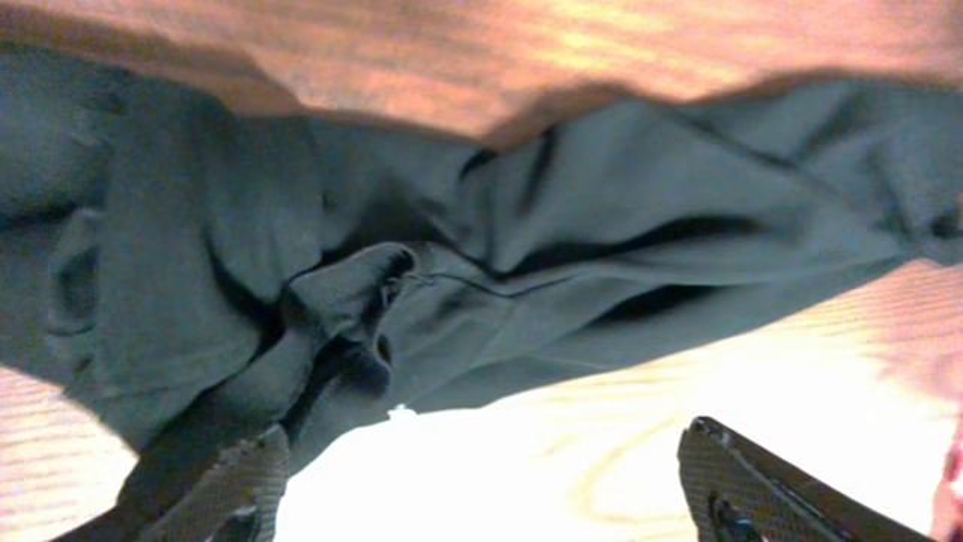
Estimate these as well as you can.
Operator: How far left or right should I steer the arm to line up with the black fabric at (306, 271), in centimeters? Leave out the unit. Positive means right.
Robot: -6.9
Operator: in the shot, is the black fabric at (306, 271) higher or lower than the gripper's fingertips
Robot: higher
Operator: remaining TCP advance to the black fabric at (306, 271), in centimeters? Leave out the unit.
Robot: 9.9
